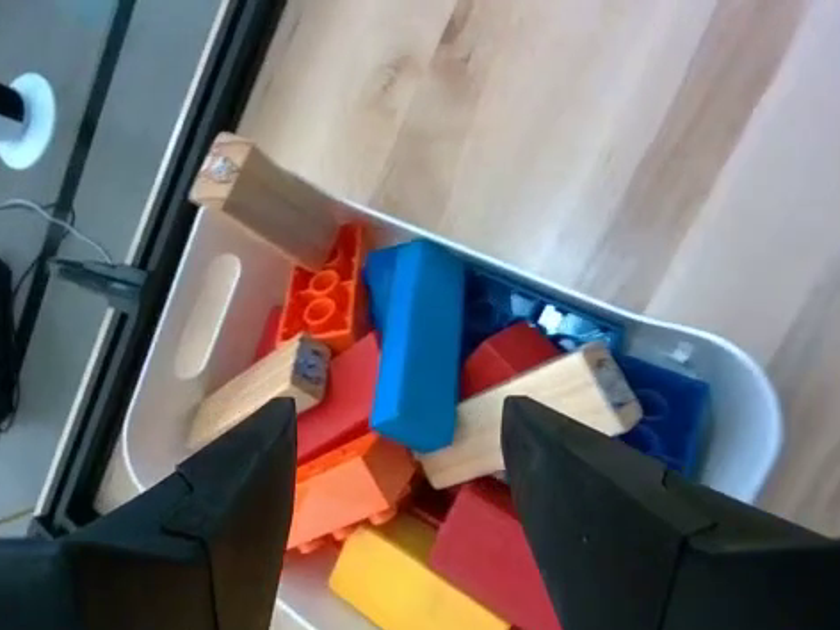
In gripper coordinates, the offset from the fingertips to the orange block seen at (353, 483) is 8 mm left, 55 mm down and 59 mm forward.
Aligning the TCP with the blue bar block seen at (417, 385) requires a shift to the right.
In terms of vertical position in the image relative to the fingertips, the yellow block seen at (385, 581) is further down.
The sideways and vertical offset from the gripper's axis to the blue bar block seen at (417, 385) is 13 mm right and 26 mm down.
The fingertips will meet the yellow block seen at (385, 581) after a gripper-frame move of 3 mm right, 93 mm down and 57 mm forward.
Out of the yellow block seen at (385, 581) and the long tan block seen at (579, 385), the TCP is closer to the long tan block.
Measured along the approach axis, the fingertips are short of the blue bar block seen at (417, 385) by 71 mm.
